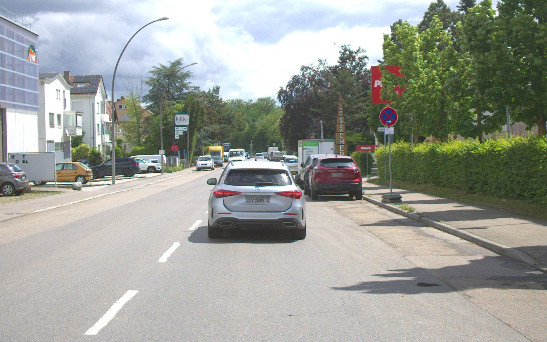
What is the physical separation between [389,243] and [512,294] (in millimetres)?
6720

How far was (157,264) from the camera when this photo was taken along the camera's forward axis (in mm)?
14024

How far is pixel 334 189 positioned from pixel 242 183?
1753 cm

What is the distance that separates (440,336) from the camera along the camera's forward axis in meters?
8.44

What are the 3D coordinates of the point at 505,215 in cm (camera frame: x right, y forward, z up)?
(551, 2300, -113)

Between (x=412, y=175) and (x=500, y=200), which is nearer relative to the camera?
(x=500, y=200)

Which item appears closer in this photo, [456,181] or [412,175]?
[456,181]

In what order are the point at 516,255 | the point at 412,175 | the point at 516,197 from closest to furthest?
the point at 516,255
the point at 516,197
the point at 412,175

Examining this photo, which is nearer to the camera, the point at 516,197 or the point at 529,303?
the point at 529,303

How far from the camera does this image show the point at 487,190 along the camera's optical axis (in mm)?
29584

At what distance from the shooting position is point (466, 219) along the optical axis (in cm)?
2245

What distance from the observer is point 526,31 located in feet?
74.6

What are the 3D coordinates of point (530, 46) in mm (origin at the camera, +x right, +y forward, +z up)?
(6653, 25092, 3103)

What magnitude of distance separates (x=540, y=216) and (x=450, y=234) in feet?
11.1

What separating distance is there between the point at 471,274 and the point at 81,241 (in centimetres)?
847

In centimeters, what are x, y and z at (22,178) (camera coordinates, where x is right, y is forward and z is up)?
(-1102, 4316, -50)

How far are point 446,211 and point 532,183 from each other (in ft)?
7.41

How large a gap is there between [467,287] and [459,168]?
73.6 ft

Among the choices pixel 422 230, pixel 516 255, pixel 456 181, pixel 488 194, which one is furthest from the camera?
pixel 456 181

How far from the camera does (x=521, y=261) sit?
14.3m

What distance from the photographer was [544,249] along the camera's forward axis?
1496 centimetres

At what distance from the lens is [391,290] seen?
11.4m

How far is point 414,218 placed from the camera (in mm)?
24777
